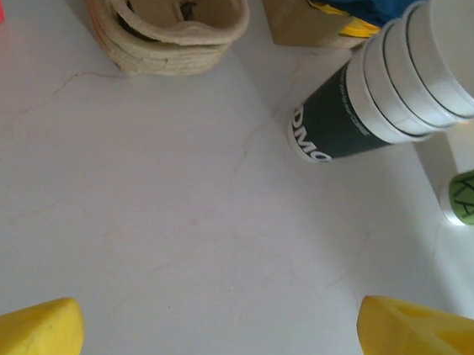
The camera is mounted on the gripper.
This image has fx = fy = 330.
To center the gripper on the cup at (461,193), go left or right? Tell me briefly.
The cup at (461,193) is positioned to the gripper's right.

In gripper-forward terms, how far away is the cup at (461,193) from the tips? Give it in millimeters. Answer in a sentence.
Ignoring sideways offset, the cup at (461,193) is ahead of the fingertips along the approach axis by 280mm.

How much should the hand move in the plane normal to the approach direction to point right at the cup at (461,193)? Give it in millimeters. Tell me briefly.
It's 288mm to the right and 98mm down.

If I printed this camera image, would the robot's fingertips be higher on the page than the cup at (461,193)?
No.

